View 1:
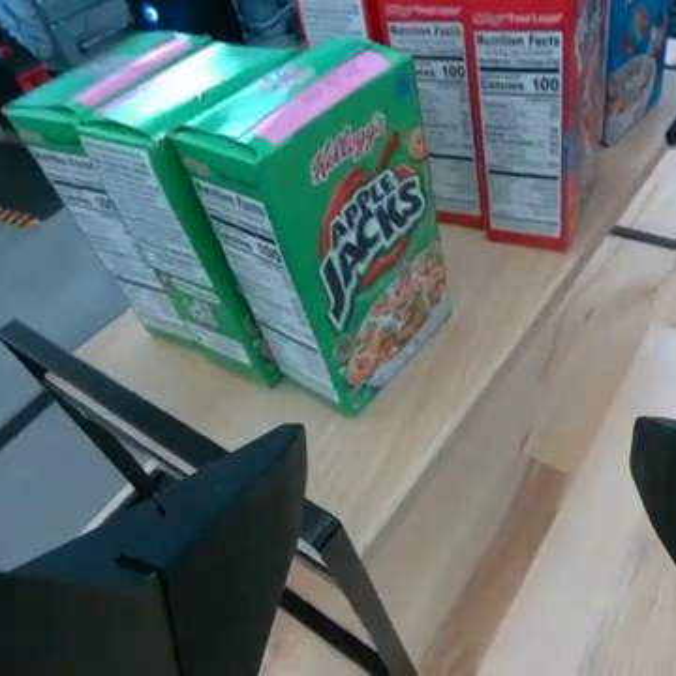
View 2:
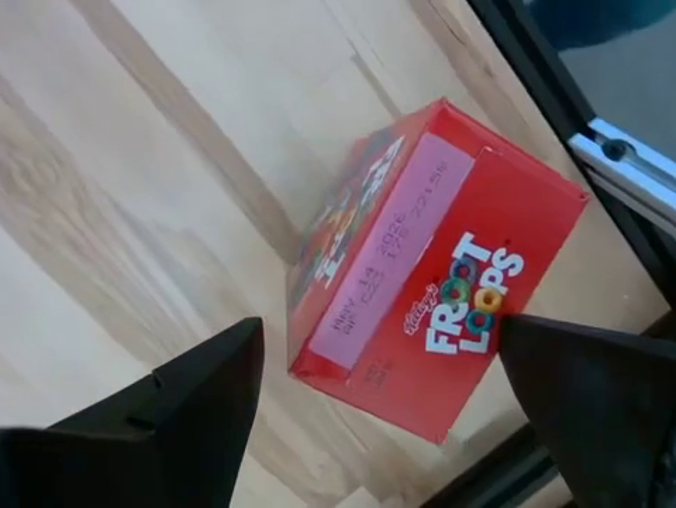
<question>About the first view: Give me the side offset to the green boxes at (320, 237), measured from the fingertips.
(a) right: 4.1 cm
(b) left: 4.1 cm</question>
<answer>b</answer>
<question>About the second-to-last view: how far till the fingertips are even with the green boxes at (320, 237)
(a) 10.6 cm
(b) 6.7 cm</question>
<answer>a</answer>
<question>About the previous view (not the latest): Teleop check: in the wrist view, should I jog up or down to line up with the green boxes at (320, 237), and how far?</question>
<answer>up: 1.9 cm</answer>
